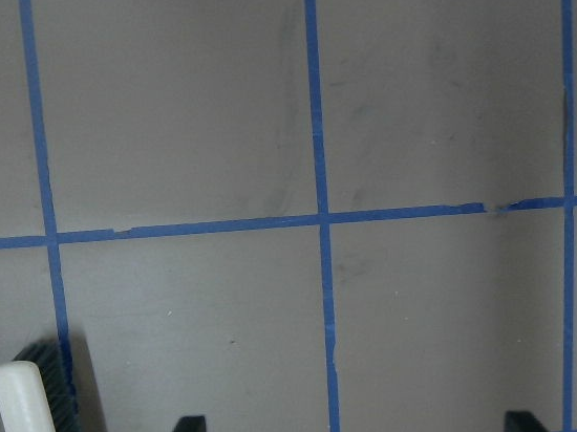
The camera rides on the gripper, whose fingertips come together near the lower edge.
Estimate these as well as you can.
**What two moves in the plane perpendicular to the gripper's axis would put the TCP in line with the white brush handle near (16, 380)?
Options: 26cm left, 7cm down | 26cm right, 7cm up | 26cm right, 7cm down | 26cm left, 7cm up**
26cm left, 7cm down

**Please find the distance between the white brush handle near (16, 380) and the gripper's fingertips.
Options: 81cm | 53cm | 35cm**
35cm

